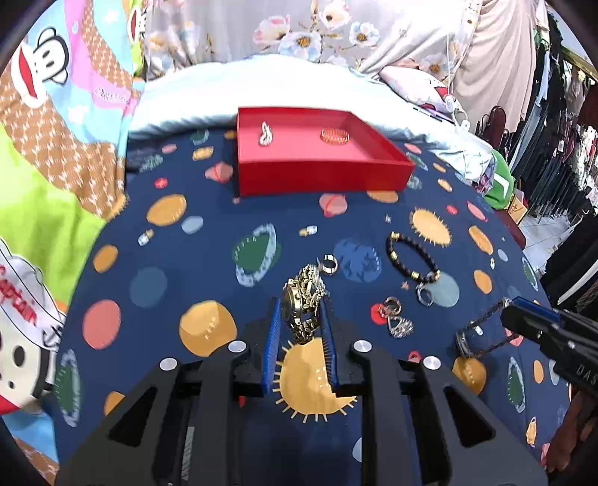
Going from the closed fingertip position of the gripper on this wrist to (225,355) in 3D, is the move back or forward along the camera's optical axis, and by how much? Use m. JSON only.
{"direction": "back", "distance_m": 0.060}

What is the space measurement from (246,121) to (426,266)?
399 millimetres

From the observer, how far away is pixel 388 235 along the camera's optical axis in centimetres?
25.0

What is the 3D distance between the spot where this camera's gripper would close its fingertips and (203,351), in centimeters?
8.6

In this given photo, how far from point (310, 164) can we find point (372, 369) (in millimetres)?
227

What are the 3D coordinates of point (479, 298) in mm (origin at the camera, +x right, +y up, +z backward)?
(213, -65, -205)

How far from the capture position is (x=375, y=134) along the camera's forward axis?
1.194 feet

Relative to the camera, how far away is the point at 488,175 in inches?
26.71

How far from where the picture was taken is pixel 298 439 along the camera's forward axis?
0.11 m

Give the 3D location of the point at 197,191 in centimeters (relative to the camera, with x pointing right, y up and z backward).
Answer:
(-12.8, 6.5, -26.7)

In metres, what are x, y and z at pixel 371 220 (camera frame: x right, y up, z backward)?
(0.086, 0.027, -0.264)

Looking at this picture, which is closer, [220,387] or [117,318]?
[220,387]

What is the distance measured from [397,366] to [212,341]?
0.444 feet

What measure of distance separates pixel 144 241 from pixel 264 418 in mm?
203

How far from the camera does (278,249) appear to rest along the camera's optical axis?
221 mm

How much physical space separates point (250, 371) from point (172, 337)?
0.389 feet

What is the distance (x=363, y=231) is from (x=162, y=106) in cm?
51.7

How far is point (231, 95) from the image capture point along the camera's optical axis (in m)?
0.46

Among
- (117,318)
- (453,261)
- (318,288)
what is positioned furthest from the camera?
(453,261)

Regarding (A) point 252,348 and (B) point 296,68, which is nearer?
(A) point 252,348

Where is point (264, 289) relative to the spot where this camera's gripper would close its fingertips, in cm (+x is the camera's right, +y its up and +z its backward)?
(-2.9, -0.4, -6.0)

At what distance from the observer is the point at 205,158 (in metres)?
0.33

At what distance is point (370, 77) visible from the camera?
980mm

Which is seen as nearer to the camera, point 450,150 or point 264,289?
point 264,289

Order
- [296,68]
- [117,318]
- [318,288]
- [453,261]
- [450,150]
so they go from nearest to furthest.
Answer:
[318,288] → [117,318] → [453,261] → [450,150] → [296,68]

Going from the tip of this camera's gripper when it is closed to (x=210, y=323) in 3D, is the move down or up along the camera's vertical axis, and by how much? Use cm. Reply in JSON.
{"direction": "down", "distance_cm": 2.8}

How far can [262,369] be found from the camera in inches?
2.73
